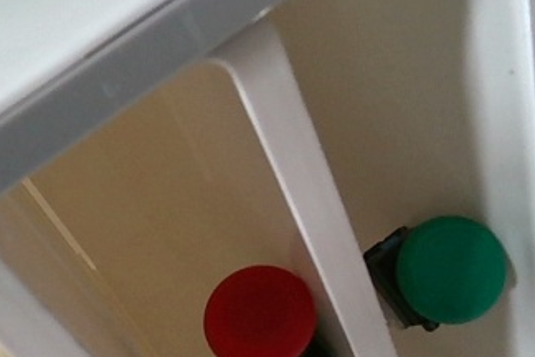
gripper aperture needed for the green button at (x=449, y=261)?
3.8 centimeters
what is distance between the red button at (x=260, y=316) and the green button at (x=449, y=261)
7.2 centimeters
